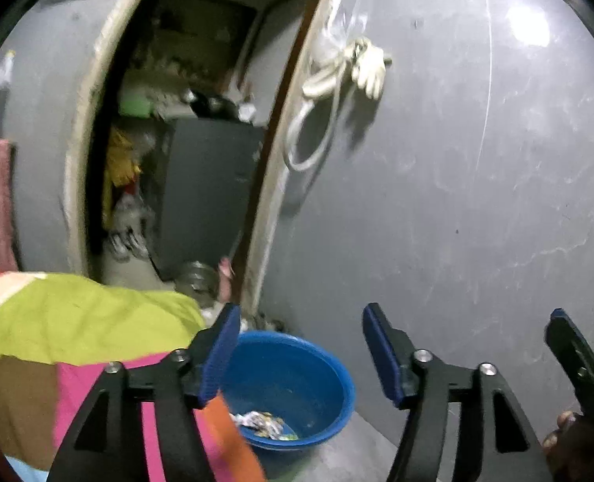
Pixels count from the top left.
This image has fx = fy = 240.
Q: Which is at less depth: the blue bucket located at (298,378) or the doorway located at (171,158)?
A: blue bucket
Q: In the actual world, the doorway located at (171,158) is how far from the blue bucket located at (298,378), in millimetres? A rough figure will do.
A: 967
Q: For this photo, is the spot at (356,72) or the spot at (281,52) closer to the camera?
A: spot at (356,72)
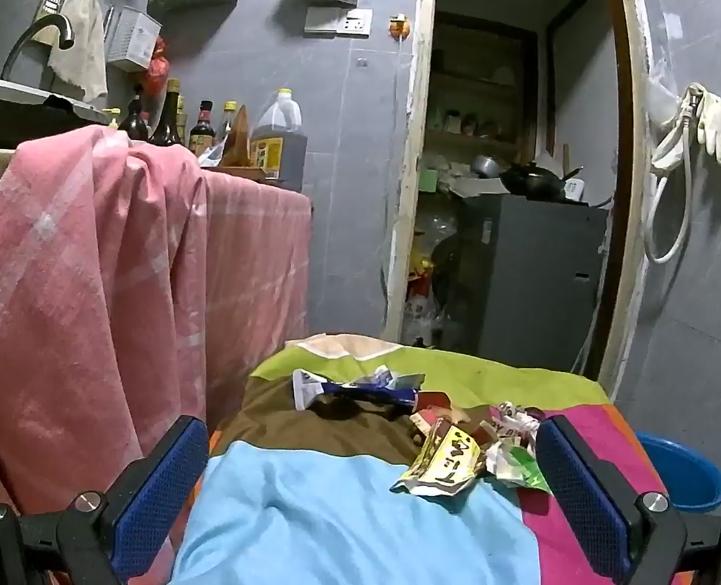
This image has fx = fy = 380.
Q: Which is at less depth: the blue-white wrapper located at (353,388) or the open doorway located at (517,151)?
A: blue-white wrapper
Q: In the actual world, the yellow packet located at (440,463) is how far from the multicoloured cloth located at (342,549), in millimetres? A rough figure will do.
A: 108
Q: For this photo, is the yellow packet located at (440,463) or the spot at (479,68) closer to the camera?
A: yellow packet located at (440,463)
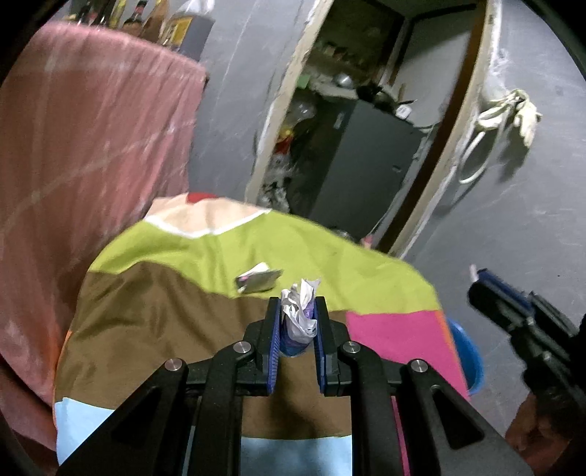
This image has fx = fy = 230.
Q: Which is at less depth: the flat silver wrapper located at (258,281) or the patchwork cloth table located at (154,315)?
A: patchwork cloth table
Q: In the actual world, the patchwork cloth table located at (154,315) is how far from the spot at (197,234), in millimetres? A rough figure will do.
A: 116
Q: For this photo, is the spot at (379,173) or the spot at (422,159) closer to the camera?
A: spot at (422,159)
